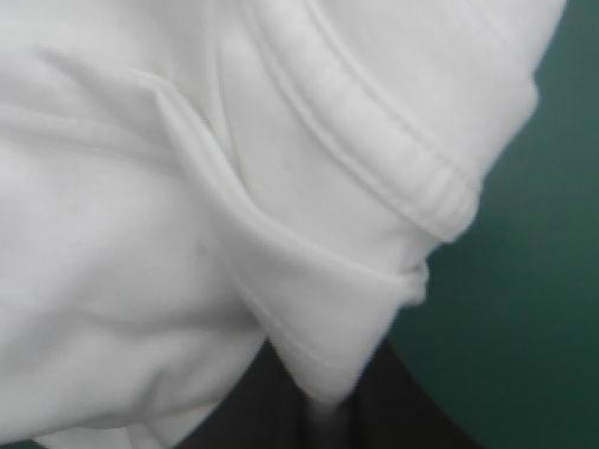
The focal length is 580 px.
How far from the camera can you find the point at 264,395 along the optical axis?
0.087 m

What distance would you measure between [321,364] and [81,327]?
2.35 inches

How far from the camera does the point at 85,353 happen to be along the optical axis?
127 millimetres

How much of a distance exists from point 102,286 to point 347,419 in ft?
0.197

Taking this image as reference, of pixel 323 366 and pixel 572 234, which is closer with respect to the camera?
pixel 323 366

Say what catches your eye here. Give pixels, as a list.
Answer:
- T-shirt (168, 125)

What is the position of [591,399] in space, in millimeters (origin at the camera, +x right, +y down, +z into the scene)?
(81, 49, 162)

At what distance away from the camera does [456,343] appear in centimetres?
16.2

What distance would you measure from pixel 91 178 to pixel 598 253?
129 millimetres

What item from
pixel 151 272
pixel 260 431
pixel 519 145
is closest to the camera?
pixel 260 431

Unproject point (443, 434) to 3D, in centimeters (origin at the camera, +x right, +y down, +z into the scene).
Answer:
(1.9, 2.8, 7.7)

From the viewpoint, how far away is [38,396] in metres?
0.126

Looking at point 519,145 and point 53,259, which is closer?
point 53,259

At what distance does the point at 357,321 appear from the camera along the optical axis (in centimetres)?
9.3

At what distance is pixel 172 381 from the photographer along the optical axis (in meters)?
0.128

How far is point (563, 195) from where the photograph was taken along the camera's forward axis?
0.152m

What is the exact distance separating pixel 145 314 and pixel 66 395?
0.93 inches

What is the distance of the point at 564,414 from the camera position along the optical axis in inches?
6.45
